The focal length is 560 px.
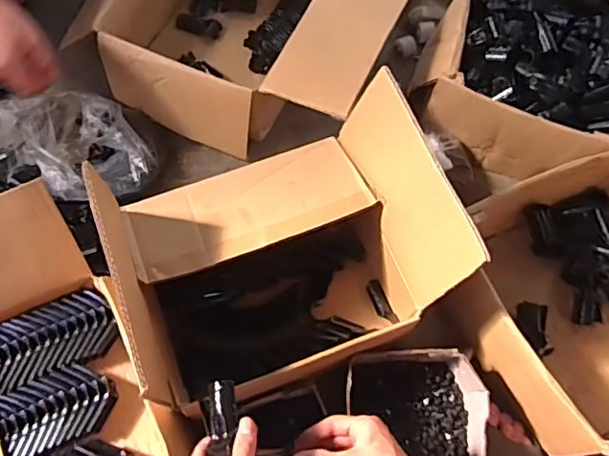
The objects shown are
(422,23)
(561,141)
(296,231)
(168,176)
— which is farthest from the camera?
(422,23)

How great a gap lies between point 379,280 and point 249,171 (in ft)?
0.782

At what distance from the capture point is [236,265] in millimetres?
874

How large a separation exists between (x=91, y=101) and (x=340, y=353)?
0.566 meters

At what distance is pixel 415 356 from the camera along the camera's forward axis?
0.709 metres

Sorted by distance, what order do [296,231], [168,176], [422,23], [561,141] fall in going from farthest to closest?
[422,23] > [168,176] > [561,141] > [296,231]

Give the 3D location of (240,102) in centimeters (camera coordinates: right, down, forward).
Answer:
(-9.5, -18.2, 83.0)

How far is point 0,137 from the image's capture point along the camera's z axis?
0.900 m

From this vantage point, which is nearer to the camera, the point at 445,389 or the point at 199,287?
the point at 445,389

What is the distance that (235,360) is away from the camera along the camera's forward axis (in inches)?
30.12

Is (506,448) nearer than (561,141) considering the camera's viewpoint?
Yes

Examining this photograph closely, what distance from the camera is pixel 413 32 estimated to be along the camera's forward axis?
3.316ft

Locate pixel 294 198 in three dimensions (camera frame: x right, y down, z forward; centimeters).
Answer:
(-1.3, -3.6, 71.7)

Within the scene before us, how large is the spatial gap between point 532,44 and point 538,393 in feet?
1.690

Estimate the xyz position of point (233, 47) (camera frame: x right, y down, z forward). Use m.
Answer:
(-0.125, -0.313, 0.985)

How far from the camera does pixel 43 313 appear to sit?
708 mm

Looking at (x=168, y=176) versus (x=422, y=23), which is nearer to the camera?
(x=168, y=176)

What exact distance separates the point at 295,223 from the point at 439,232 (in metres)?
0.173

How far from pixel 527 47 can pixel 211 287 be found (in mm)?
599

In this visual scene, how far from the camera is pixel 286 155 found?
0.769m

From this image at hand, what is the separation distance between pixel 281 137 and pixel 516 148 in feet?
1.205

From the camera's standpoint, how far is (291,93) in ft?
2.654

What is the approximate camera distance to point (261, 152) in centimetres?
93.6
